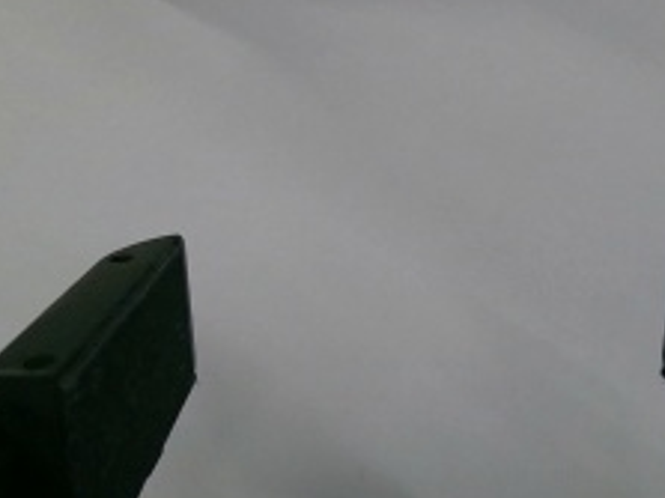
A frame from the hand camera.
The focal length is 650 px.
### How far is point 478,305 from me, looking through this camera?
a: 5.6 cm
b: 16.7 cm
c: 28.9 cm
d: 9.7 cm
b

### How far is point 532,174 from me, looking through this camera?
a: 11.7 cm
b: 20.5 cm
b

### How far is point 201,195 from me, looking through this camera?
a: 8.5 cm
b: 17.7 cm
c: 4.0 cm
b

### How far is point 499,126 from me, looking through this camera?
a: 21.9 cm
b: 38.1 cm
a

### How far is point 58,55 from me, looking through this camera?
a: 9.3 cm
b: 20.5 cm
b

### How far is point 401,67 from me, looking through this camera?
a: 75.3 cm
b: 41.7 cm
c: 23.1 cm
c

### Give me the range from the camera to point 654,216.
a: 12.5 cm
b: 20.2 cm
b

